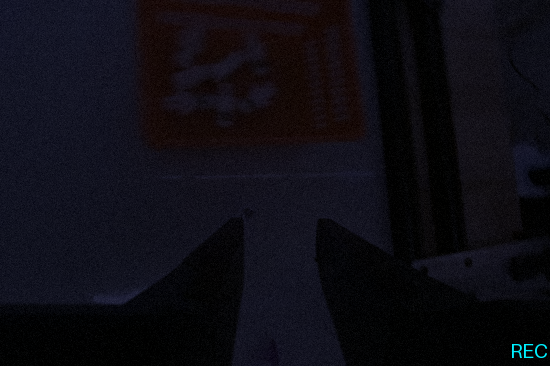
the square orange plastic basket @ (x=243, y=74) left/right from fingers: Left: 2 cm
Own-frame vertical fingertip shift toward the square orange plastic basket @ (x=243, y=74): Up
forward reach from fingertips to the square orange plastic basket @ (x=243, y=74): 18 cm
